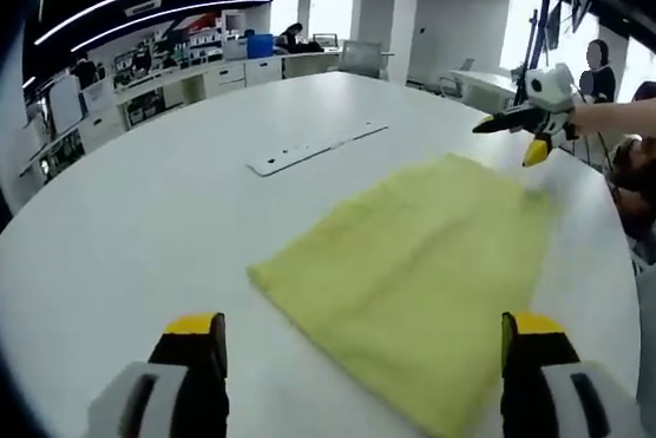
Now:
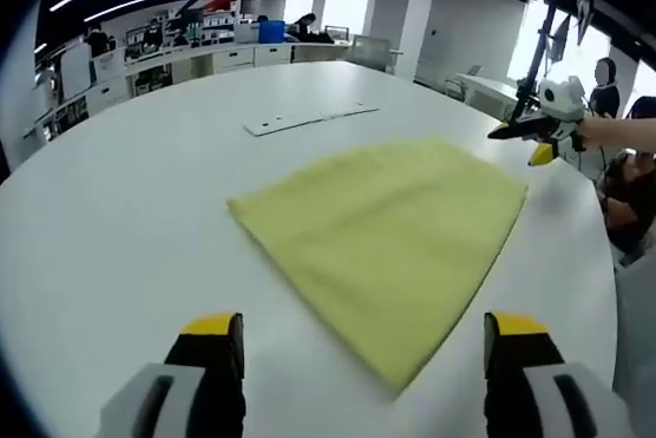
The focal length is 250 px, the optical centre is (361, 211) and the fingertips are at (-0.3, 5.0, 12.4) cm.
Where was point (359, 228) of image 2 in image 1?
[397, 289]
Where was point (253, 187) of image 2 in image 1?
[272, 247]
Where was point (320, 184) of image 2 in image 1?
[346, 237]
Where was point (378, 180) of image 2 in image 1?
[405, 223]
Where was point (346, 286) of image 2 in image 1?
[392, 359]
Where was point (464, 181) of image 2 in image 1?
[491, 206]
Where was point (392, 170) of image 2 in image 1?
[418, 207]
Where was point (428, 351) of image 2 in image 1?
[473, 400]
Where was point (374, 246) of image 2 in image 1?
[416, 308]
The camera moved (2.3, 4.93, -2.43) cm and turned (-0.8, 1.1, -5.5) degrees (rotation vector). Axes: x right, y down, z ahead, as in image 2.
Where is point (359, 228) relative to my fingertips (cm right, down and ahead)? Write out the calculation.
In image 1: (397, 289)
Lens distortion: small
Without the rotation = (397, 289) rotated by (0.8, -1.1, 5.5) degrees = (385, 288)
Parallax in y = 288 − 228 = 60 px
Pixels from centre = 288 − 211 = 77 px
Depth = (focal length × move down − pixels from centre × move ahead) ÷ parallax = (250 × 4.93 − 77 × (-2.43)) ÷ 60 = (1232.5 − (-187.11)) ÷ 60 = 1419.61 ÷ 60 = 23.7 cm
Right of the camera = (x − centre x) × depth ÷ focal length = (359 − 361) × 23.7 ÷ 250 = -0.2 cm
Down from the camera = (y − centre y) × depth ÷ focal length = (228 − 211) × 23.7 ÷ 250 = 1.6 cm
Offset = (right, down, depth) − fingertips = (-0.2, 1.6, 23.7) − (-0.3, 5.0, 12.4) = (0.1, -3.4, 11.3) cm
Would closing now pinch that exact spot? no
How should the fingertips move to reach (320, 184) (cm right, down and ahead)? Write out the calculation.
In image 1: (346, 237)
Lens distortion: small
Without the rotation = (346, 237) rotated by (0.8, -1.1, 5.5) degrees = (339, 232)
Parallax in y = 232 − 184 = 48 px
Pixels from centre = 232 − 211 = 21 px
Depth = (focal length × move down − pixels from centre × move ahead) ÷ parallax = (250 × 4.93 − 21 × (-2.43)) ÷ 48 = (1232.5 − (-51.03)) ÷ 48 = 1283.53 ÷ 48 = 26.7 cm
Right of the camera = (x − centre x) × depth ÷ focal length = (320 − 361) × 26.7 ÷ 250 = -4.4 cm
Down from the camera = (y − centre y) × depth ÷ focal length = (184 − 211) × 26.7 ÷ 250 = -2.9 cm
Offset = (right, down, depth) − fingertips = (-4.4, -2.9, 26.7) − (-0.3, 5.0, 12.4) = (-4.1, -7.9, 14.3) cm
Would closing now pinch that exact spot? no
